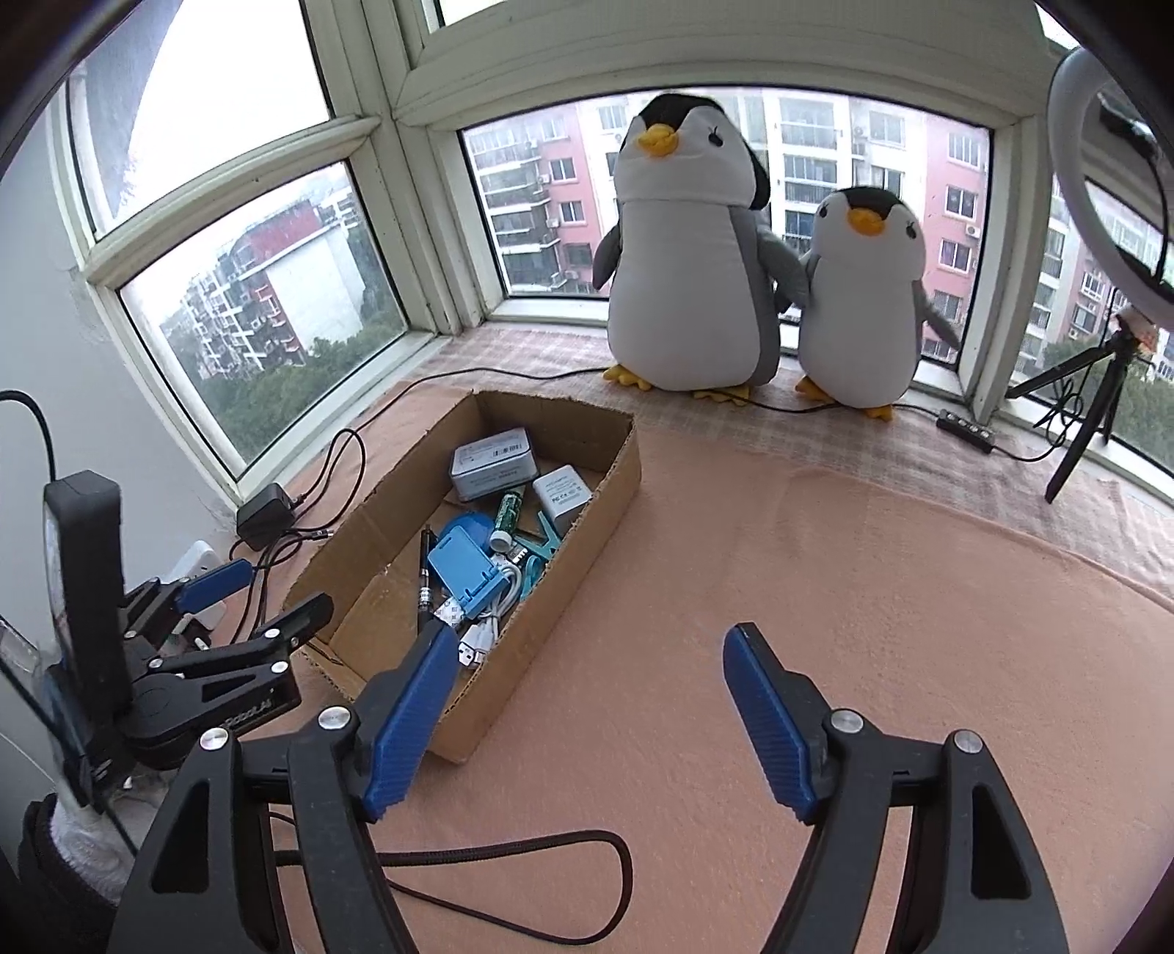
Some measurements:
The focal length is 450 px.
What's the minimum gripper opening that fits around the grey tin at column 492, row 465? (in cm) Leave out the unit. 6.7
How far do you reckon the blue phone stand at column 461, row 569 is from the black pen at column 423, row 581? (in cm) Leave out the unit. 3.6
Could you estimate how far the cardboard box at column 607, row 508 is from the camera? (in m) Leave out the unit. 0.307
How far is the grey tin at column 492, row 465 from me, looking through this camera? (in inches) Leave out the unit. 13.4
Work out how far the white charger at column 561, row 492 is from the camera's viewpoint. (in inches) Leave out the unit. 13.1
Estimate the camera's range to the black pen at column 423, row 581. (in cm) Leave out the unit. 31.7
